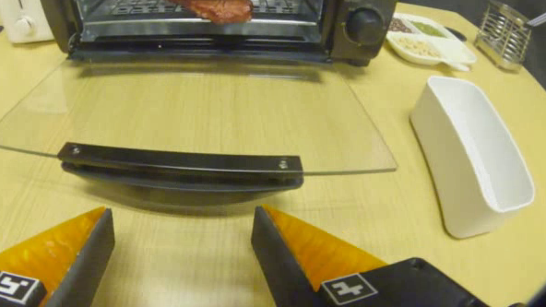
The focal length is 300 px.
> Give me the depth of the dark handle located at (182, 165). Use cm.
From the viewpoint of this photo, the dark handle located at (182, 165) is 15 centimeters away.
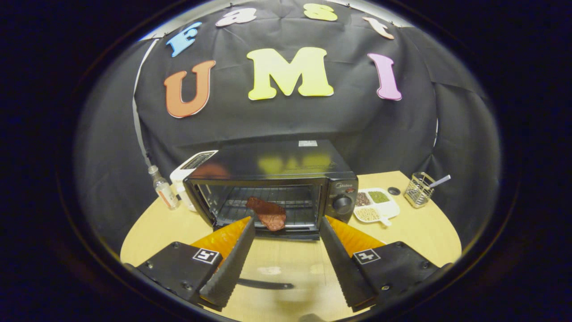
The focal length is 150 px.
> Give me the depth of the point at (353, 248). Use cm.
From the viewpoint of this photo, the point at (353, 248) is 8 centimeters away.
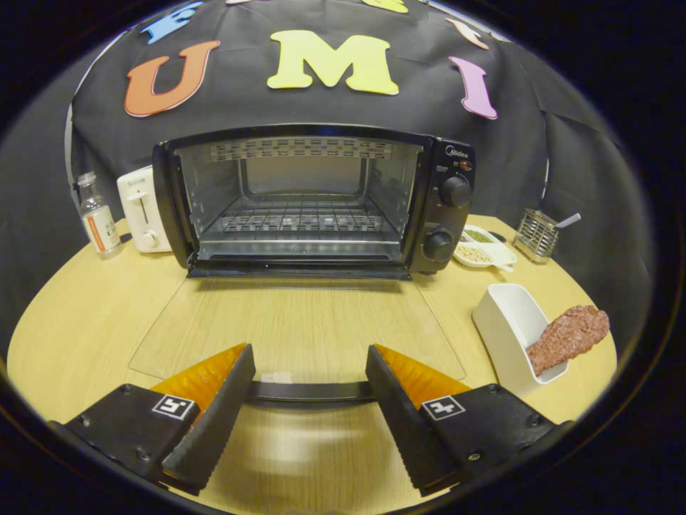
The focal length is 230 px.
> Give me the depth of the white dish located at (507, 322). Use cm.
From the viewpoint of this photo, the white dish located at (507, 322) is 17 centimeters away.
